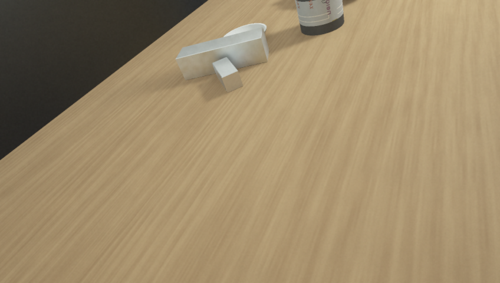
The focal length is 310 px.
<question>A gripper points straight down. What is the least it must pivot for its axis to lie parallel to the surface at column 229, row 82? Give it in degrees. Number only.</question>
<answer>0</answer>
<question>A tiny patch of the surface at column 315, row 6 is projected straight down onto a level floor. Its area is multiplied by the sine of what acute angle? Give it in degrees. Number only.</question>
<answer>0</answer>
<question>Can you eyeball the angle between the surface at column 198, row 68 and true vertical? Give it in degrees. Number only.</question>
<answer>0</answer>
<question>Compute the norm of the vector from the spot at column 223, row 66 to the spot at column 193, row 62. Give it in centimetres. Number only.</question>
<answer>7</answer>
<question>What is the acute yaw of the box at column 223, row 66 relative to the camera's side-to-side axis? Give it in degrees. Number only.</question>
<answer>71</answer>
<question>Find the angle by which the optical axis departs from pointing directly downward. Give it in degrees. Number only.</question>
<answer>53</answer>
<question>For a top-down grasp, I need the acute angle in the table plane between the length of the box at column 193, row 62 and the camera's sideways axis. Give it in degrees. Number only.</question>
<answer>6</answer>
